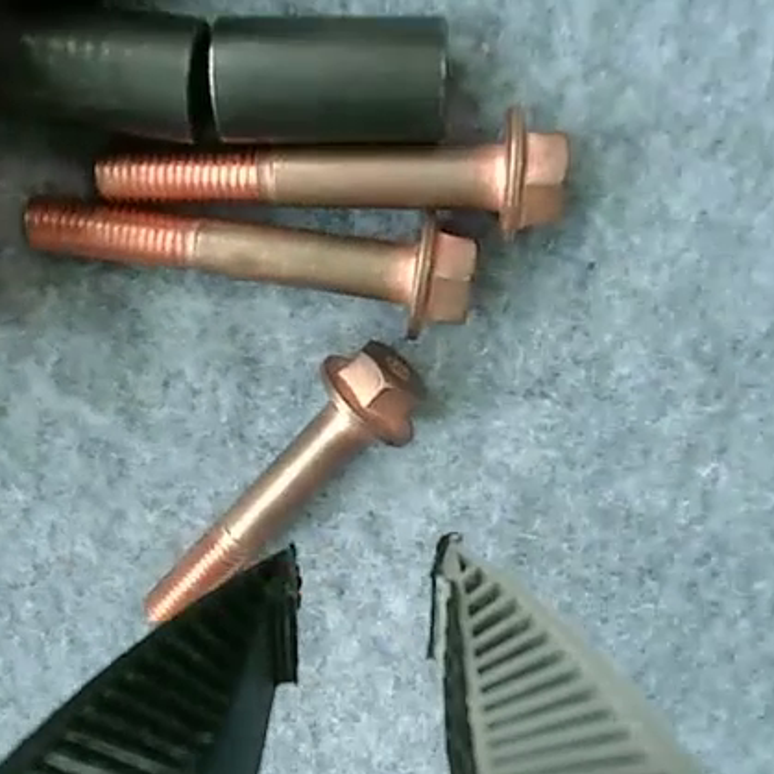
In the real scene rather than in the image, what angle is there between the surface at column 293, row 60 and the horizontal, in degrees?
~19°
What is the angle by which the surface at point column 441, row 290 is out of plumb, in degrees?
~84°
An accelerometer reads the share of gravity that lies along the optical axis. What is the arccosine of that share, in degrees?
~20°
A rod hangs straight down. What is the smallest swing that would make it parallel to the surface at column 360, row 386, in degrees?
~75°
